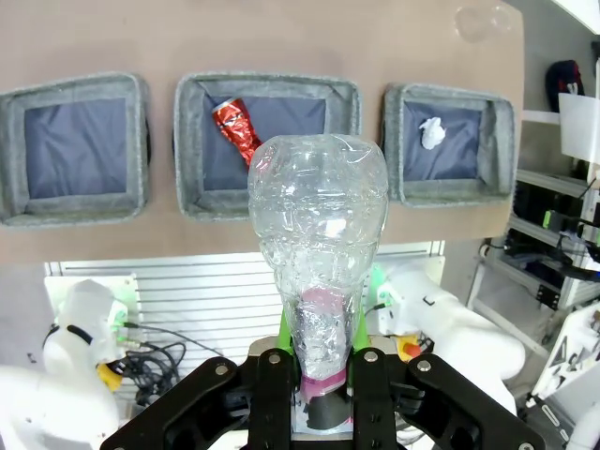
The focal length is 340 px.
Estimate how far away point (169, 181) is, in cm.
54.3
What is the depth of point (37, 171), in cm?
46.1
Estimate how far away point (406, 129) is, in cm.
61.5
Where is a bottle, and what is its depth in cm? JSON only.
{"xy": [317, 187], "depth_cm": 10.6}
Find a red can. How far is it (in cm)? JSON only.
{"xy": [232, 117], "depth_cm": 49.2}
